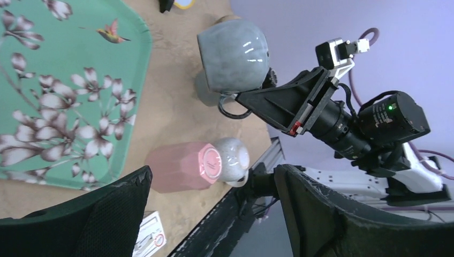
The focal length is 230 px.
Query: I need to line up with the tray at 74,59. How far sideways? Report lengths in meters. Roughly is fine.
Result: left 0.21
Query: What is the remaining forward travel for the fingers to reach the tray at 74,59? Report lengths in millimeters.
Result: 202
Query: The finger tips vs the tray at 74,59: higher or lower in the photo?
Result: lower
